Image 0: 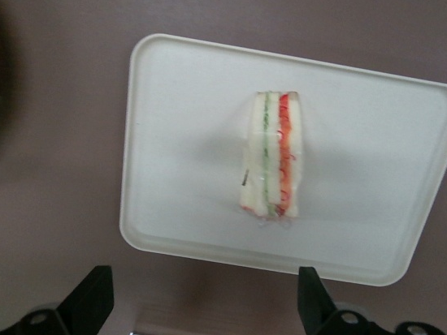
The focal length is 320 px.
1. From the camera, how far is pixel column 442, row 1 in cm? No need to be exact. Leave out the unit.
32
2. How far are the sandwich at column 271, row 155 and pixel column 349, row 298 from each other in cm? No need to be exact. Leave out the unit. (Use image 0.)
25
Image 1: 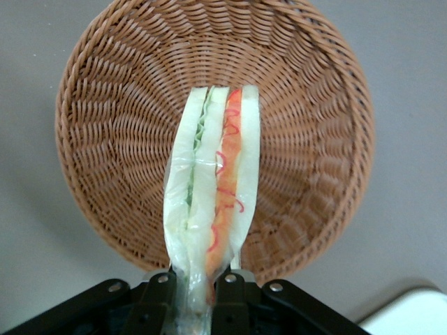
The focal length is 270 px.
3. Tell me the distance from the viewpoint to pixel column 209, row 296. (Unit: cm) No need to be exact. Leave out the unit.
12
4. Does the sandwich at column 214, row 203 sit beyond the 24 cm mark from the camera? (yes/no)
No.
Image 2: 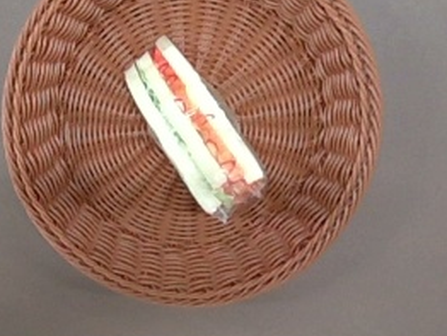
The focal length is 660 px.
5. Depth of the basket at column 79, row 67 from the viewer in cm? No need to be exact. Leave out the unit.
55
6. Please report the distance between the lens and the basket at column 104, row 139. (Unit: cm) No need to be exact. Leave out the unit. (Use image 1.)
29
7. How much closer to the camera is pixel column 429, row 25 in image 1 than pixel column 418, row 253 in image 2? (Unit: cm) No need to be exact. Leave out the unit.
36
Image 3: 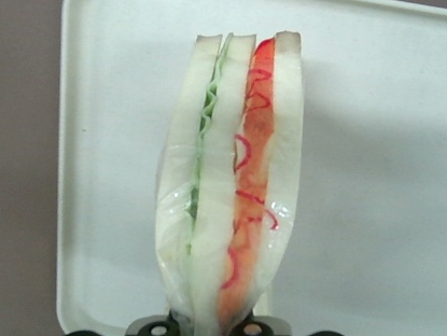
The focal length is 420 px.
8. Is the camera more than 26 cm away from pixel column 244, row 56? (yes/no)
No.
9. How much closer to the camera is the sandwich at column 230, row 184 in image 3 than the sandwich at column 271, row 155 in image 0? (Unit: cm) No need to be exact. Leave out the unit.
21
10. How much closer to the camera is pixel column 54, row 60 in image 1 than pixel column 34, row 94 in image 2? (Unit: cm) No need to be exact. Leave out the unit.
23
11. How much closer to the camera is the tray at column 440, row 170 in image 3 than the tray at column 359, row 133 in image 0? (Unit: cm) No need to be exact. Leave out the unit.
12
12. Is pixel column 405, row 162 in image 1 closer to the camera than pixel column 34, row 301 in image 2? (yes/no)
Yes.
